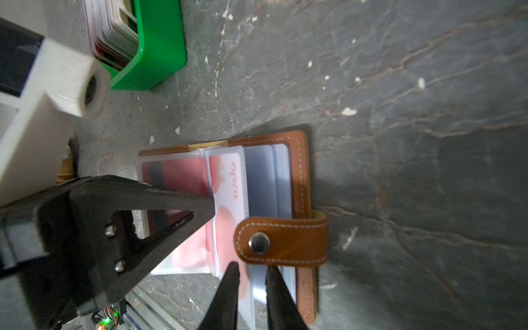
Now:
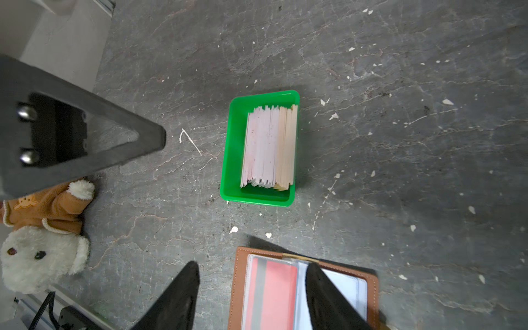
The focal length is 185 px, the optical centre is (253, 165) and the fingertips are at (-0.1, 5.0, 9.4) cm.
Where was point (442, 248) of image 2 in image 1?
out of view
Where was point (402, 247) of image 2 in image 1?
[344, 50]
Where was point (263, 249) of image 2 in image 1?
[165, 147]
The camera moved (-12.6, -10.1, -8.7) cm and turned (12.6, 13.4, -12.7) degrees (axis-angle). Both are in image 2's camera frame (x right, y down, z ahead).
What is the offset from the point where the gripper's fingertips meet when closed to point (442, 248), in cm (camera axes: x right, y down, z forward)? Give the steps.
Same point in image 1: out of view, so can't triangulate
Estimated depth ≈ 17.9 cm
Right of the camera ≈ 18.4 cm
Down from the camera ≈ 7.5 cm
Offset = (right, down, depth) − fingertips = (18.4, 7.5, 17.9) − (-0.1, 5.0, 9.4) = (18.5, 2.5, 8.5) cm
Would the fingertips close on that exact spot? no
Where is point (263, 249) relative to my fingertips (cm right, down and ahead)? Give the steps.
Same point in image 1: (165, 147)
Lens distortion: small
With the camera's turn undone = (165, 147) rotated by (-12.6, -13.4, 12.7) degrees = (108, 161)
Parallax in x = 108 − 263 = -155 px
Pixels from centre = 108 − 253 = -145 px
Depth = (focal length × move right − pixels from centre × move ahead) ÷ parallax = (185 × (-12.6) − (-145) × (-8.7)) ÷ (-155) = (-2331 − 1261.5) ÷ (-155) = -3592.5 ÷ (-155) = 23.2 cm
Right of the camera ≈ 1.3 cm
Down from the camera ≈ 9.9 cm
Offset = (right, down, depth) − fingertips = (1.3, 9.9, 23.2) − (-0.1, 5.0, 9.4) = (1.4, 4.9, 13.8) cm
Would the fingertips close on that exact spot? no
